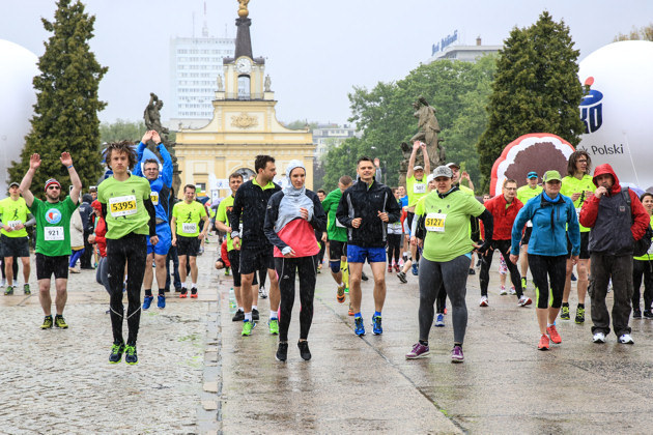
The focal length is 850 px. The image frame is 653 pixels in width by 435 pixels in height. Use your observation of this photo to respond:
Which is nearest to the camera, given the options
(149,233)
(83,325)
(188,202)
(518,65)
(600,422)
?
(600,422)

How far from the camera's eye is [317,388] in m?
6.64

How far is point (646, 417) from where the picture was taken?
557 centimetres

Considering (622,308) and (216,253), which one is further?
(216,253)

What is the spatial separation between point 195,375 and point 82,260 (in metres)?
16.0

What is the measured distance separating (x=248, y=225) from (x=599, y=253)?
3780 mm

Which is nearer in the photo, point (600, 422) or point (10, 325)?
point (600, 422)

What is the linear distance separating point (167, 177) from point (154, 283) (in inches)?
222

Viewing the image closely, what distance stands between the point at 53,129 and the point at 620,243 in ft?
112

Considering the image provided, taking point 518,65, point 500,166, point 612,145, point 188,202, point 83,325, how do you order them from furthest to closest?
point 518,65, point 612,145, point 500,166, point 188,202, point 83,325

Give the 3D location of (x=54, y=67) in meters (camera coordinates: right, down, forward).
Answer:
(-12.51, -6.88, 39.06)

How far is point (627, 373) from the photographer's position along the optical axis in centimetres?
709

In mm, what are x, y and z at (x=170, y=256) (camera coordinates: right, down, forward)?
(-2971, 740, 16188)

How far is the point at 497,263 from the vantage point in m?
22.8

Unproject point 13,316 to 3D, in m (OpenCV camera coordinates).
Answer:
(-4.32, 1.37, 11.74)

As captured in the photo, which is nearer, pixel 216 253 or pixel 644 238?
pixel 644 238

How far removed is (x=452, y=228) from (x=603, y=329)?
2.19 metres

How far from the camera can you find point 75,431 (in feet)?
17.8

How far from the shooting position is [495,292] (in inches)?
559

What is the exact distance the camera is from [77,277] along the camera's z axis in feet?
62.8

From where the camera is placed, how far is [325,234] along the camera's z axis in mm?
8844

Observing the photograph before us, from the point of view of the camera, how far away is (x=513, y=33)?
37312mm

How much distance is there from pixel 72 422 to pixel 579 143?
30.0 metres
